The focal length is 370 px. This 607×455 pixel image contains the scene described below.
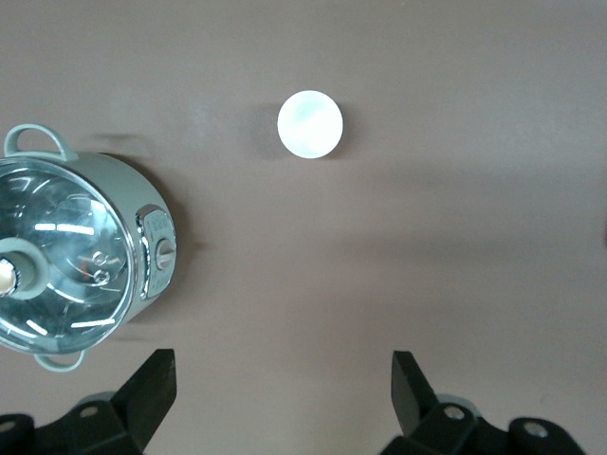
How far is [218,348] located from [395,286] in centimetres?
29.9

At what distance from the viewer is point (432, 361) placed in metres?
0.579

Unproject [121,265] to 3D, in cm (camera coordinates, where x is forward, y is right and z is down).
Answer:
(48.6, -24.6, 4.6)

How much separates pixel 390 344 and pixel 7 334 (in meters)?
0.524

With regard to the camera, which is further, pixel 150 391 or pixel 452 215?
pixel 452 215

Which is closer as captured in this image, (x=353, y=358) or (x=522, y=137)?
(x=522, y=137)

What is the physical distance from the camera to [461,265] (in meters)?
0.544

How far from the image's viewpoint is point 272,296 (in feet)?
1.865

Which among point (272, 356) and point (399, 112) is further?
point (272, 356)

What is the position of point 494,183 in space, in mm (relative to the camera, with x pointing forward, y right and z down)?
(516, 266, -68)

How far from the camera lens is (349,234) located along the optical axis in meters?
0.542

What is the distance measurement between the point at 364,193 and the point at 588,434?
53.9 cm

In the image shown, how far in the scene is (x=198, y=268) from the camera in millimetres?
565

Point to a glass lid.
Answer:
(67, 256)

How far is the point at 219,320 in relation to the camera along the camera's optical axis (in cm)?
58.2

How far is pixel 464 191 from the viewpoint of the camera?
1.709 ft

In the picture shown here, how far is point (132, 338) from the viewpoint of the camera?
59.6 centimetres

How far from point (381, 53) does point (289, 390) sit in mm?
527
